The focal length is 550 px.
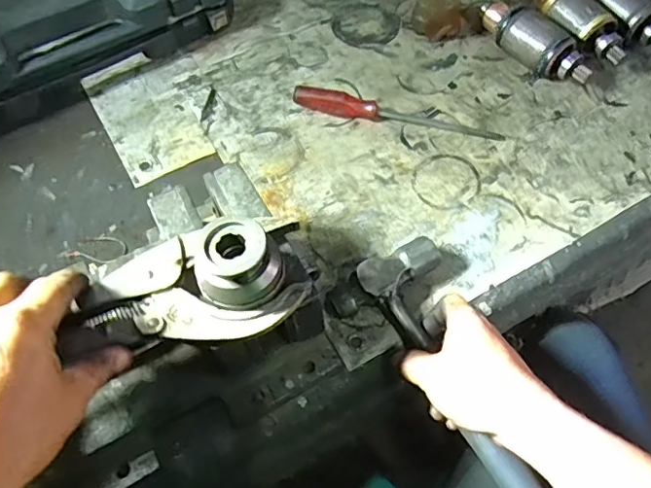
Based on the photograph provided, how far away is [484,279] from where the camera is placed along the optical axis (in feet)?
1.631

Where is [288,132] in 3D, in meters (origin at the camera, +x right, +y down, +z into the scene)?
(-0.040, -0.121, 0.593)

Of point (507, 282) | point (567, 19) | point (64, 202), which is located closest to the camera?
point (507, 282)

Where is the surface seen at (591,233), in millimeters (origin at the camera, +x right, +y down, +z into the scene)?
(259, -10, 524)

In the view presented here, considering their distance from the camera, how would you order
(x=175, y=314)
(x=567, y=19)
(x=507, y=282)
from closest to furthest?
(x=175, y=314) → (x=507, y=282) → (x=567, y=19)

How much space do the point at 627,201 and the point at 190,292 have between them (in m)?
0.432

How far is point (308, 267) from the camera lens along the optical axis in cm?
48.0

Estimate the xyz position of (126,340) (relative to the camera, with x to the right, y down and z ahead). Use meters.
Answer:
(-0.131, 0.064, 0.366)

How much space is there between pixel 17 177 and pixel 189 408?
1.067ft

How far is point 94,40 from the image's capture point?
1.984 ft

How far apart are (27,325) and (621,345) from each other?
102.7 centimetres

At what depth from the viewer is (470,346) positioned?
408 mm

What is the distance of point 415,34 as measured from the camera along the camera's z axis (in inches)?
25.91

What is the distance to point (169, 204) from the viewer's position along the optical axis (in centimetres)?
43.5

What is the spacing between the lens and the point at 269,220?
414 millimetres

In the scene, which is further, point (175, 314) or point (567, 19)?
point (567, 19)

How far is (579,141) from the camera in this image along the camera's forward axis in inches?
22.65

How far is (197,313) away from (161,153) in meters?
0.266

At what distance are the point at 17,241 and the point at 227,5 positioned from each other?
13.95 inches

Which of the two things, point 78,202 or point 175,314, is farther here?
point 78,202

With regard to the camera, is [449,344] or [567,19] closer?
[449,344]

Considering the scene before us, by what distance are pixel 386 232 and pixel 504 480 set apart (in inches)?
9.30

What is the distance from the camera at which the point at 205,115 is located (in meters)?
0.602
